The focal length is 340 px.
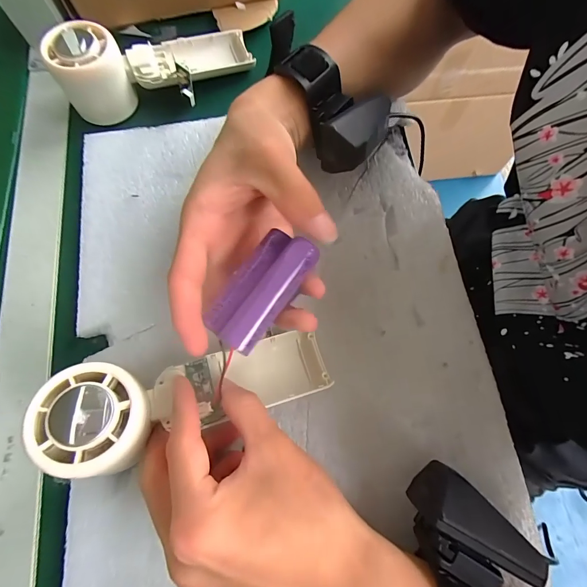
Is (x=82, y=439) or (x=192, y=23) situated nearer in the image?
(x=82, y=439)

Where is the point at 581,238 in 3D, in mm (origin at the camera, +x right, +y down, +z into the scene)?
(184, -35, 219)

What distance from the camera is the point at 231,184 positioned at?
17.9 centimetres

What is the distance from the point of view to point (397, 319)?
24.4 cm

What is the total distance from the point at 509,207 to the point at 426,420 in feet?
0.732

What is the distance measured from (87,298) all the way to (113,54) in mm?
197

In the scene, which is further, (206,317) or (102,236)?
(102,236)

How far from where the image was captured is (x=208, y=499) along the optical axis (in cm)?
15.0

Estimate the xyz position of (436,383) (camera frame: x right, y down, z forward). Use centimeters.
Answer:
(9.5, 6.0, 22.9)

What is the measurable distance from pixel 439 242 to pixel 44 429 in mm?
273

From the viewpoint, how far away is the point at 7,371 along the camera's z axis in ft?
0.801

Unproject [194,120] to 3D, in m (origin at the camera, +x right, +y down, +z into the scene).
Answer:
(-0.085, -0.150, 0.297)

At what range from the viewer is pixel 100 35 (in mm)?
271

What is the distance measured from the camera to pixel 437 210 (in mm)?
268

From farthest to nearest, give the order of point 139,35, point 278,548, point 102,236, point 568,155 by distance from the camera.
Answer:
point 139,35 → point 102,236 → point 568,155 → point 278,548

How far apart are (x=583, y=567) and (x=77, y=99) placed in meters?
1.301

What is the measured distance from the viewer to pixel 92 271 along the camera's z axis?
25.5cm

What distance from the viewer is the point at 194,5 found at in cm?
34.3

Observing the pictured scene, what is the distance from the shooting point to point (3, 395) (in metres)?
0.239

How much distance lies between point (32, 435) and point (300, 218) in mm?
170

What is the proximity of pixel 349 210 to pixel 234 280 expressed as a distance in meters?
0.131

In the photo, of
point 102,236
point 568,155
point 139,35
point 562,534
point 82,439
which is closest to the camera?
point 82,439

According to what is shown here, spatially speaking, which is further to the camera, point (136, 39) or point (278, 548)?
point (136, 39)
